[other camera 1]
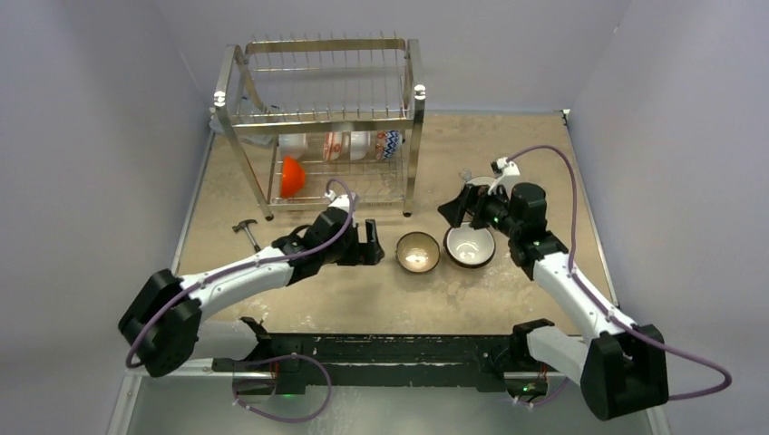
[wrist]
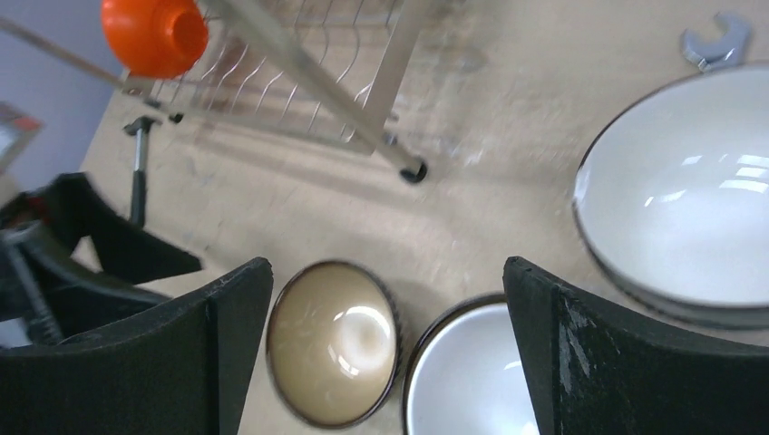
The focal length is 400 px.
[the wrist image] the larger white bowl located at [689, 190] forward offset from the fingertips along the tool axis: 0.042 metres
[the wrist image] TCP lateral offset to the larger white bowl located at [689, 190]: 0.138 metres to the right
